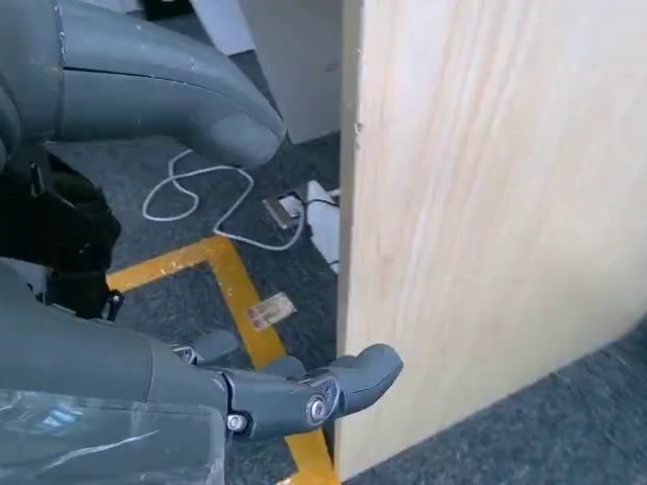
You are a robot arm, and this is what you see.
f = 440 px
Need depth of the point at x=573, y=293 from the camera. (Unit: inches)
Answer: 20.2 in
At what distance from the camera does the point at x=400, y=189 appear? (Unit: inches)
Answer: 9.9 in
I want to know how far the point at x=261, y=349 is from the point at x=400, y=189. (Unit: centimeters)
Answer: 59.2 cm
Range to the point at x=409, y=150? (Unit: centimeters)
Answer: 23.3 cm
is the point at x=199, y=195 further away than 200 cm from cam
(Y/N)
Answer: N
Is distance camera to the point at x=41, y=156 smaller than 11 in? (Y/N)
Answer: N
